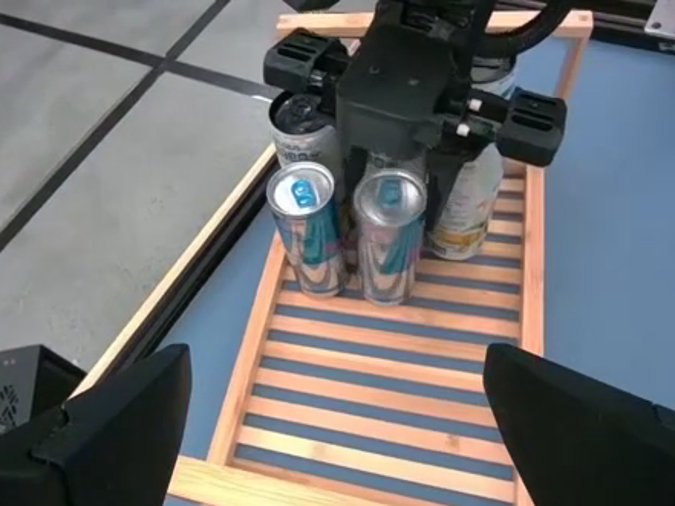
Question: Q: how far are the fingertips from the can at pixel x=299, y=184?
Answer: 28.5cm.

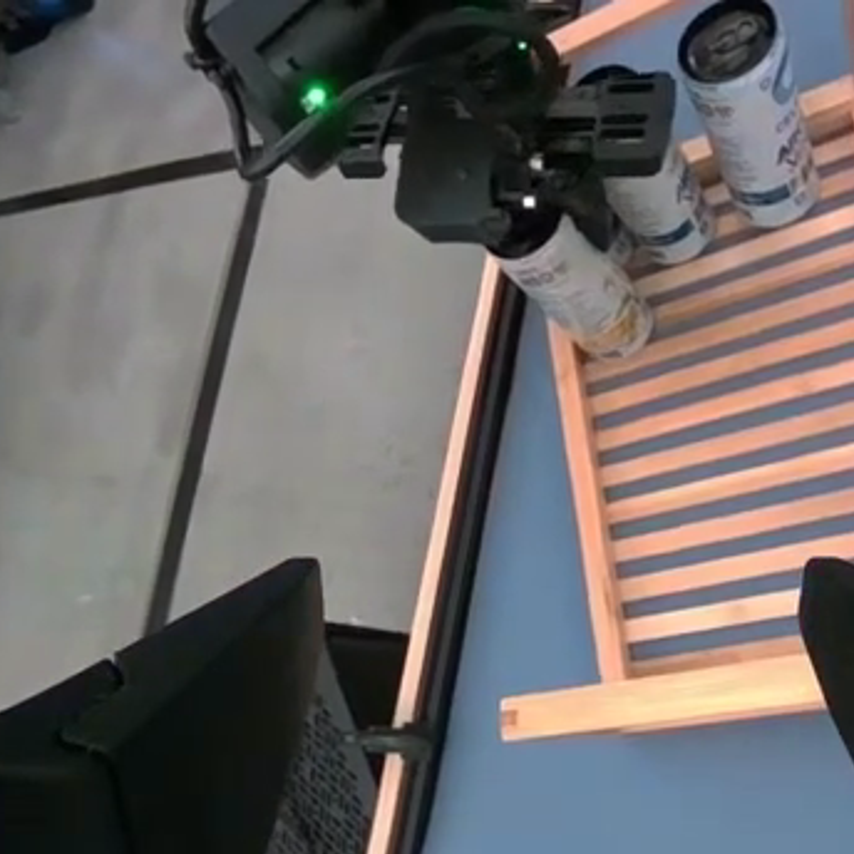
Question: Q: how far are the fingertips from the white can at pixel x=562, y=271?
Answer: 40.2cm.

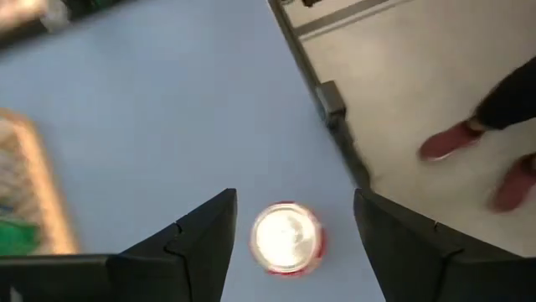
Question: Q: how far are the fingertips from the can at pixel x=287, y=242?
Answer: 12.4cm.

